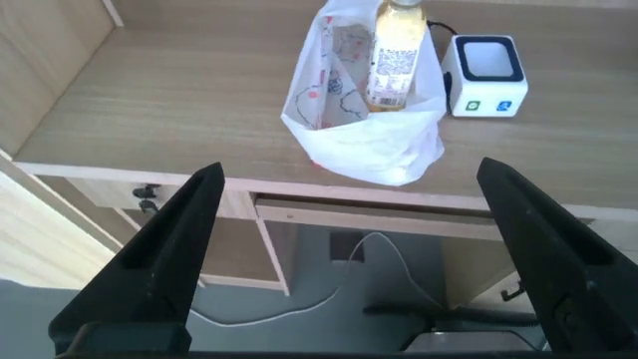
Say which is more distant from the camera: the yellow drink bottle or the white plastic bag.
the white plastic bag
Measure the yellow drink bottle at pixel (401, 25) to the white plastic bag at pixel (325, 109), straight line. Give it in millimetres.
~150 mm
